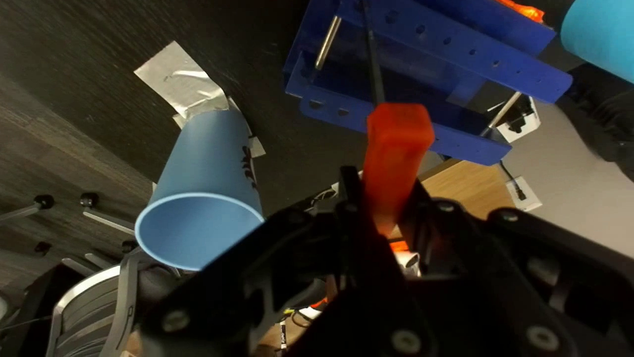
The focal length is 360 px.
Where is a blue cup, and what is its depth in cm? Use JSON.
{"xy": [208, 158], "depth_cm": 26.3}
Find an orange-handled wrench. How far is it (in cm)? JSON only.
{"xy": [399, 134], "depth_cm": 12.0}
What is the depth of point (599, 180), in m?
1.192
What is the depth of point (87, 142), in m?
1.445
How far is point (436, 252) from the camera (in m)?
0.115
